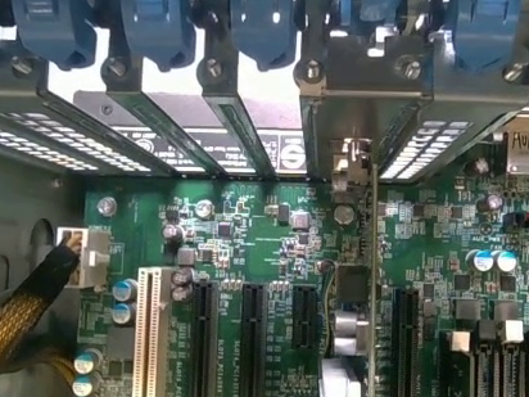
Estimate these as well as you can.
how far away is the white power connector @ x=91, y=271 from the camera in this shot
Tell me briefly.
The white power connector @ x=91, y=271 sits about 198 mm away.
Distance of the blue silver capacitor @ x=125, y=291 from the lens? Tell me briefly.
Close to 206 mm.
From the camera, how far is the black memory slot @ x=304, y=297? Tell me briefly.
Looks like 206 mm.
